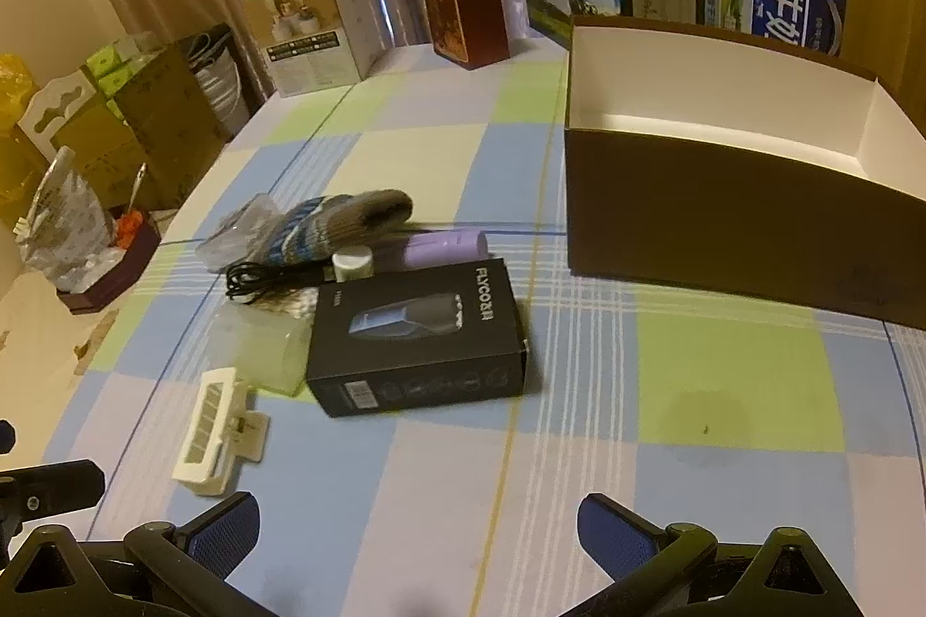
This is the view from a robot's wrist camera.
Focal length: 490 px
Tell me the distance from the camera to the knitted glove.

12.5 inches

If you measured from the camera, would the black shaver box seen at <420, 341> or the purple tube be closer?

the black shaver box

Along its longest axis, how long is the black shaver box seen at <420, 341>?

5.0 inches

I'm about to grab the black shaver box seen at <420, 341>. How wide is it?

3.5 inches

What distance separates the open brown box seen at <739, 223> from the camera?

9.6 inches

